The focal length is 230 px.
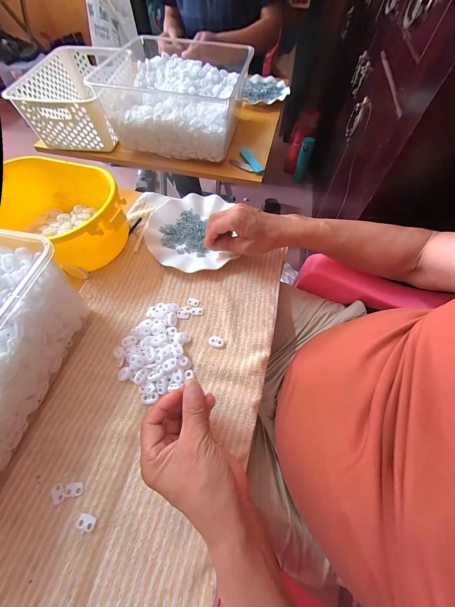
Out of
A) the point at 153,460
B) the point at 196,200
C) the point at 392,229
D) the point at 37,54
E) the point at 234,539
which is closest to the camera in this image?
the point at 234,539

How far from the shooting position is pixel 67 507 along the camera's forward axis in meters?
0.261

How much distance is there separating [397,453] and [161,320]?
0.306 m

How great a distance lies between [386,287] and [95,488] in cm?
51.1

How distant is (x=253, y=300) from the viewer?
37.7cm

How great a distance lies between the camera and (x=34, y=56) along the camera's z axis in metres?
1.368

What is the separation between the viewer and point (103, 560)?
244 millimetres

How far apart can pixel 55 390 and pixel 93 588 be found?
0.208 metres

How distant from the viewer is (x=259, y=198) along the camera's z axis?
1271 millimetres

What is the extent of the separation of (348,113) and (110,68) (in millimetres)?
1005

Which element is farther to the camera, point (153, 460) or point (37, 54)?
point (37, 54)

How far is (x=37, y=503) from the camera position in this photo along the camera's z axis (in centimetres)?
26.3

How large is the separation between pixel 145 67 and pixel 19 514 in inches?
34.07

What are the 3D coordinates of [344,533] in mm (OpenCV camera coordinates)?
(104, 203, 209)

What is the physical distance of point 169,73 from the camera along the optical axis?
0.569 meters

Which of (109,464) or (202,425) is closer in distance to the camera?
(202,425)

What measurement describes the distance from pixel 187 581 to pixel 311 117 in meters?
1.753

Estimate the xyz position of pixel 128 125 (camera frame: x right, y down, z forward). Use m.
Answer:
(-0.217, -0.392, 0.493)

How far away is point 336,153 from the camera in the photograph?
120.3cm

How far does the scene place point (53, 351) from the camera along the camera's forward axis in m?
0.301

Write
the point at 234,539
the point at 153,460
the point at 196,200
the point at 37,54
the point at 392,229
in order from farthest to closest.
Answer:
the point at 37,54 > the point at 196,200 > the point at 392,229 > the point at 153,460 > the point at 234,539

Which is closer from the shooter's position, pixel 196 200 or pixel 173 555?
pixel 173 555

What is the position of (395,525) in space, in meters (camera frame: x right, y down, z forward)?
(0.124, 0.163, 0.173)
